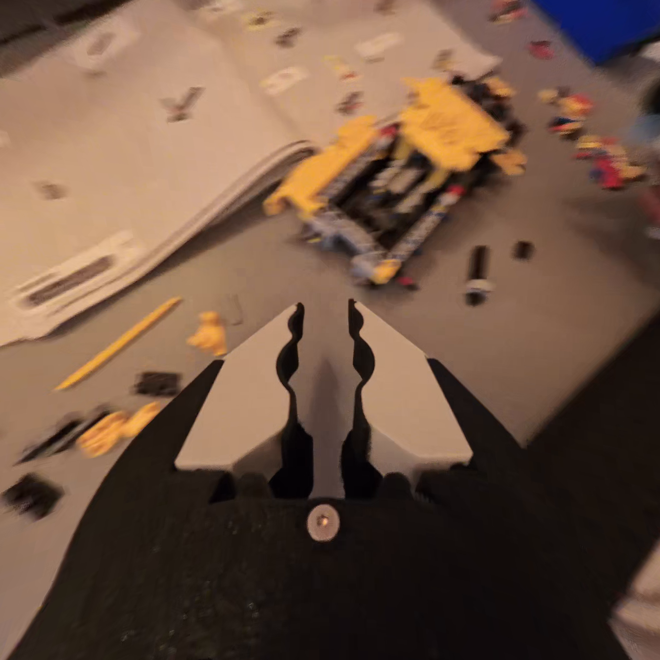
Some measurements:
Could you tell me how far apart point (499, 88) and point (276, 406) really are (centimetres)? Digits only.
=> 35.0
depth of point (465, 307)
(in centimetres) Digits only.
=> 23.2
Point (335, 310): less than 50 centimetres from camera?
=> Yes
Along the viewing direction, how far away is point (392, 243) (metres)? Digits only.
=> 0.215
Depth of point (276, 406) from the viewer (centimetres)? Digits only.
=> 7.7
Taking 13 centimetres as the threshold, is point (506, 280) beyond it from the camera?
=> Yes
